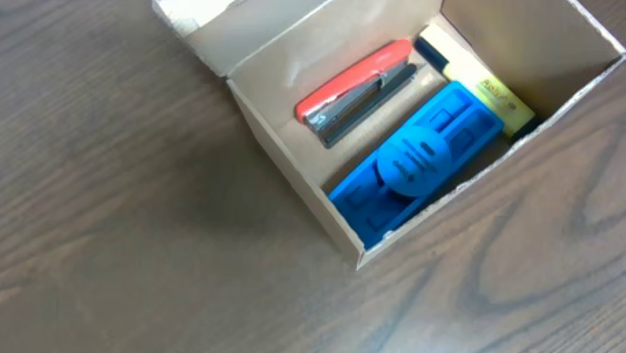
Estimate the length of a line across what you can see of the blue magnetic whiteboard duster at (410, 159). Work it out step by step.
Actual size ≈ 5.1 cm
Edges: (389, 136), (437, 188)
Size in the image = sqrt((437 - 389)^2 + (188 - 136)^2) = 71 px
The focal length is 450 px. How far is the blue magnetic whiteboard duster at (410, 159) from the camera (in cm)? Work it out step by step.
Distance = focal length * actual size / size in the image = 450 * 5.1 / 71 = 32.3 cm
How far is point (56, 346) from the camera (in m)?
0.351
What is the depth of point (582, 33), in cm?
26.2
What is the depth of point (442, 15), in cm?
36.7
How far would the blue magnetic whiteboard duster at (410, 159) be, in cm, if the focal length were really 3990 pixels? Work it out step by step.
Distance = focal length * actual size / size in the image = 3990 * 5.1 / 71 = 286.6 cm
